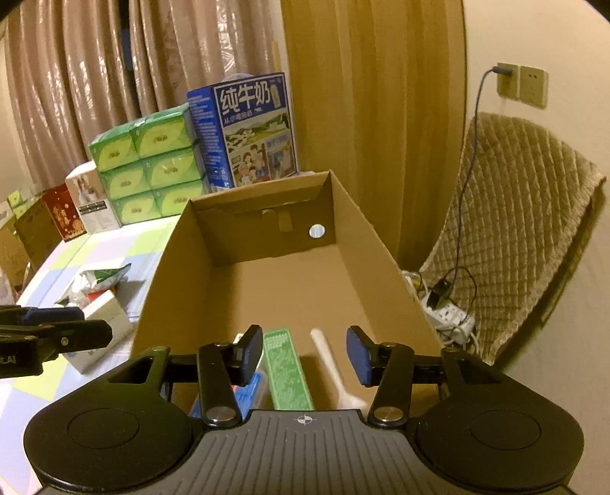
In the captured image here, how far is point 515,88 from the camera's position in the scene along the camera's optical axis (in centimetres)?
43.1

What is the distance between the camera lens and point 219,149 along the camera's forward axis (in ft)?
1.784

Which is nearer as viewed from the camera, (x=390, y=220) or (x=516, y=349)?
(x=516, y=349)

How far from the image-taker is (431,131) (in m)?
0.705

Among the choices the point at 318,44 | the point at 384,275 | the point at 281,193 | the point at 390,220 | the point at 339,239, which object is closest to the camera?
the point at 384,275

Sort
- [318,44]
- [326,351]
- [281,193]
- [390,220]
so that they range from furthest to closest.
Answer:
[390,220] > [318,44] > [281,193] > [326,351]

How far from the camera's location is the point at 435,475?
37 mm

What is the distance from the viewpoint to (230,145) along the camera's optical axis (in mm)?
548

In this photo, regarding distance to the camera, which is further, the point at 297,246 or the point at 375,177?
the point at 375,177

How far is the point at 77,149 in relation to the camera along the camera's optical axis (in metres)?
1.215

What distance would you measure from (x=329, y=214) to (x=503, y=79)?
1.902 feet

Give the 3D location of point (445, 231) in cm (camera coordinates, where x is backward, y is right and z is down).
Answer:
(-78.6, 42.8, -9.8)

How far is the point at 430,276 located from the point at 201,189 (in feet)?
2.321

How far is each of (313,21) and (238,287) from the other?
0.633m

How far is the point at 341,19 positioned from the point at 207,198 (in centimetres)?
55.8

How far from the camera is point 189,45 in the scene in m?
1.069

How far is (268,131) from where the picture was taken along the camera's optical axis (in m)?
0.619

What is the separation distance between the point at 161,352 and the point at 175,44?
1645mm

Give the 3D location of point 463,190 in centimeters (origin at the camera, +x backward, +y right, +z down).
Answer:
(-66.8, 42.9, -19.7)

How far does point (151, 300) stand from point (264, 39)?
59.34 inches

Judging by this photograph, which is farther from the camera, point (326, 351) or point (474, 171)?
point (474, 171)

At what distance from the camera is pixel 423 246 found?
96.4 centimetres

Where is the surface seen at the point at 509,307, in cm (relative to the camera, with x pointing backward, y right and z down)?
(-51.8, 46.4, 9.9)
